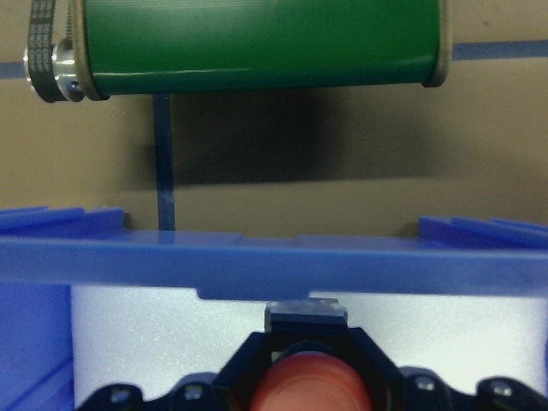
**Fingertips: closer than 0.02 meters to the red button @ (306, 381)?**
no

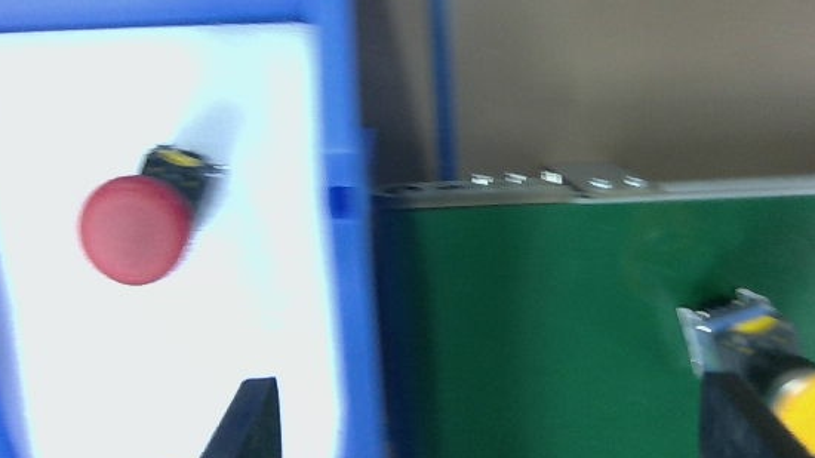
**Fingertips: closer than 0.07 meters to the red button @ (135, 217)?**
no

